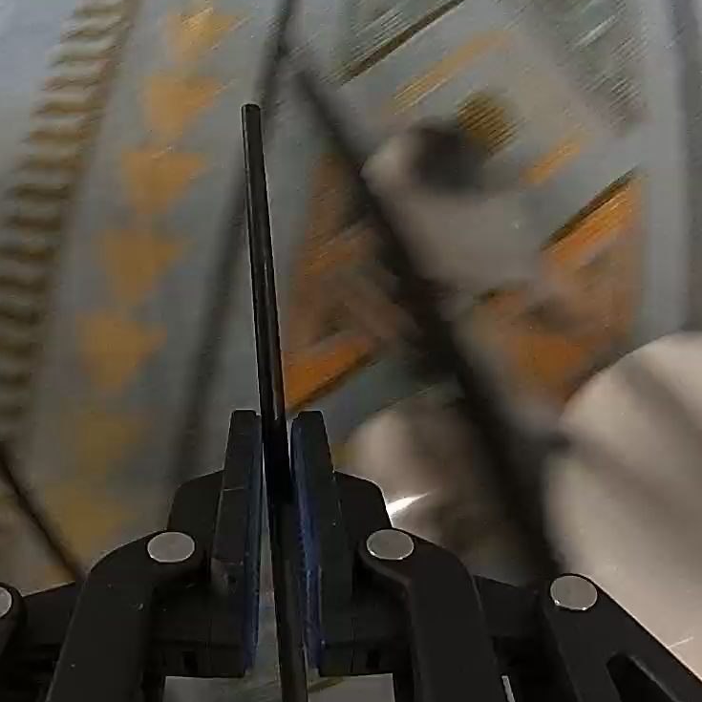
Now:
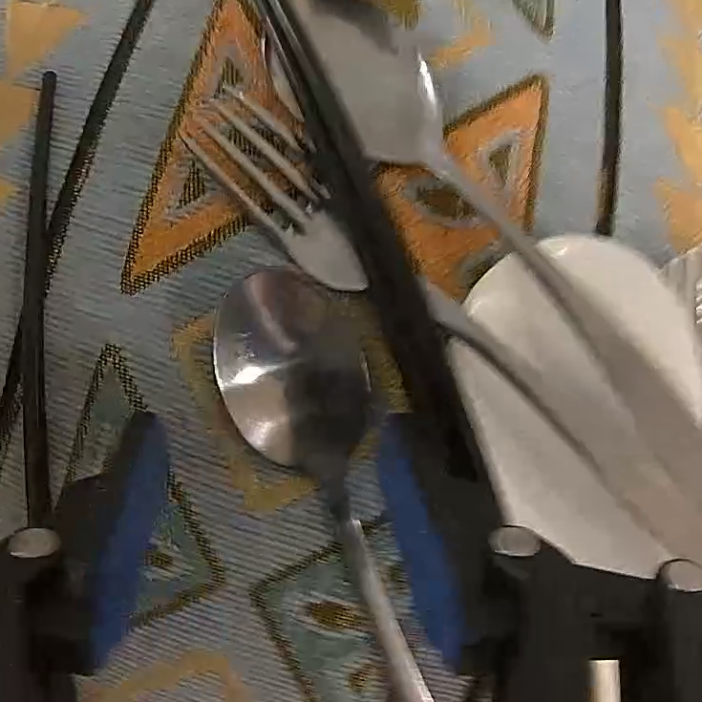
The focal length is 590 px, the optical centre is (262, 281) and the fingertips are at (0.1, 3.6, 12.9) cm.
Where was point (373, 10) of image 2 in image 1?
[469, 131]
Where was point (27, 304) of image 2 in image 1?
[185, 438]
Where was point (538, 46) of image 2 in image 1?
[632, 138]
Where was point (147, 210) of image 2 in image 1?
[286, 349]
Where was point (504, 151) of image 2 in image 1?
[605, 257]
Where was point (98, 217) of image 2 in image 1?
[243, 357]
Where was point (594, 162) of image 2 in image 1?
[682, 255]
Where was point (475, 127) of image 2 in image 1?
[576, 238]
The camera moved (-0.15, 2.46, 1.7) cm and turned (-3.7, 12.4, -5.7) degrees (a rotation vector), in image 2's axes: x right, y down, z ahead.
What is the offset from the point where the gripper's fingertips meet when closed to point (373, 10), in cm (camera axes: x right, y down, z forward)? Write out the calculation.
Match in image 1: (469, 131)
Lens distortion: too large to triangulate
Depth by eye ≈ 14.4 cm
Right of the camera ≈ 3.0 cm
Down from the camera ≈ -7.3 cm
Offset = (right, down, depth) - fingertips = (3.0, -7.3, 14.4) - (0.1, 3.6, 12.9) = (2.9, -10.9, 1.5) cm
Between the fingers? no
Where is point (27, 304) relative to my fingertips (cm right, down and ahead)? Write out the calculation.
Match in image 1: (185, 438)
Lens distortion: small
With the camera's turn undone = (185, 438) rotated by (3.7, -12.4, 5.7) degrees = (37, 390)
Shift in y = 390 - 304 = 86 px
Pixels from centre = 390 - 281 = 109 px
Depth = (focal length · move down - pixels from centre · move ahead) / shift = (590 · 2.46 - 109 · 1.7) / 86 = (1451.4 - 185.3) / 86 = 1266.1 / 86 = 14.7 cm
Right of the camera ≈ -6.2 cm
Down from the camera ≈ 0.6 cm
Offset = (right, down, depth) - fingertips = (-6.2, 0.6, 14.7) - (0.1, 3.6, 12.9) = (-6.3, -3.0, 1.8) cm
Between the fingers? no
